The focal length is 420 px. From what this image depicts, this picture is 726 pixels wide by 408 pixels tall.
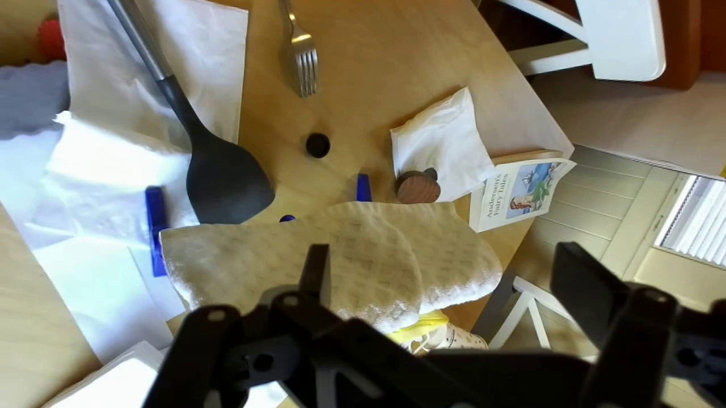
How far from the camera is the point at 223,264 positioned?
0.30 m

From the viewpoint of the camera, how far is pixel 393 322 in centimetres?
32.3

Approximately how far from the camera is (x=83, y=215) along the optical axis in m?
0.40

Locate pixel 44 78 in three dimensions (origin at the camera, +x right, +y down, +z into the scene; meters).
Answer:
(-0.270, -0.107, 0.349)

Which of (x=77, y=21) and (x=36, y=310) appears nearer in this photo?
(x=77, y=21)

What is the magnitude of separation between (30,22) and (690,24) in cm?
150.7

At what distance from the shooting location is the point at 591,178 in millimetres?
1526

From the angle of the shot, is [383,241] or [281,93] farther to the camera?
[281,93]

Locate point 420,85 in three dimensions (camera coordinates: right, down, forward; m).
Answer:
(0.075, -0.168, 0.581)

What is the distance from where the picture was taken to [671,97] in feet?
4.57

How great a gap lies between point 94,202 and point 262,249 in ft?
0.63

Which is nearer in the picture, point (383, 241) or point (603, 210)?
point (383, 241)

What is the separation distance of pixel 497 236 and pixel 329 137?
0.40 m

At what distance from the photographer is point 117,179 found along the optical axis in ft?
1.33

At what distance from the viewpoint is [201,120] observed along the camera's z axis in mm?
443

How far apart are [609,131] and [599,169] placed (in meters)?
0.14

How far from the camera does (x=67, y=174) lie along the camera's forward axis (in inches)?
15.08
